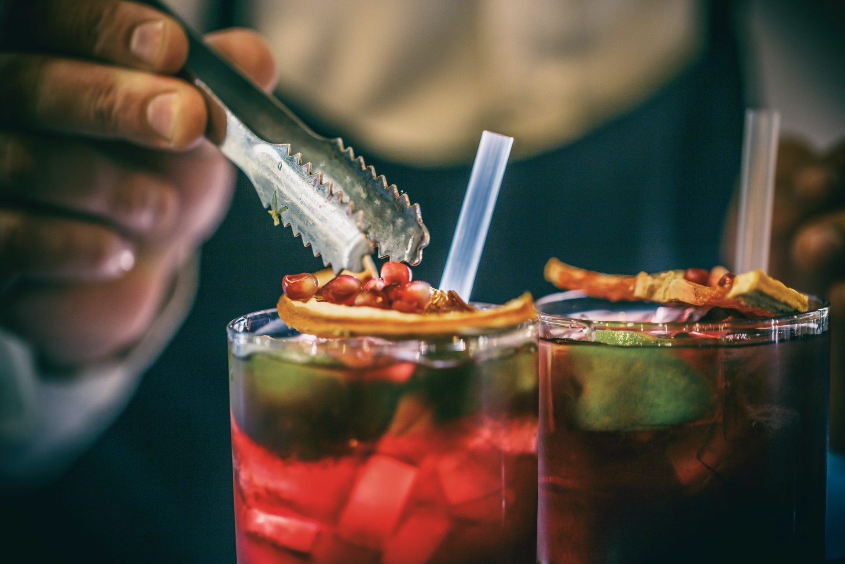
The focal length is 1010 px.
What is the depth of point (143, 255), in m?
0.395
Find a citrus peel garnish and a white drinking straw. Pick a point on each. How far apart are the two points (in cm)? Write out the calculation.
Citrus peel garnish: pixel (683, 291), depth ~ 27.9 cm
White drinking straw: pixel (475, 214), depth ~ 27.3 cm
Difference across the image ~ 6.1 cm
Depth difference = 27.9 - 27.3 = 0.6 cm
Distance = sqrt(difference across the image**2 + depth difference**2) = sqrt(6.1**2 + 0.6**2) = 6.1 cm
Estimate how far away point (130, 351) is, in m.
0.398
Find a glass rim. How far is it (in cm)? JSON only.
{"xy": [378, 343], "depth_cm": 23.7}
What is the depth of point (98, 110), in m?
0.303
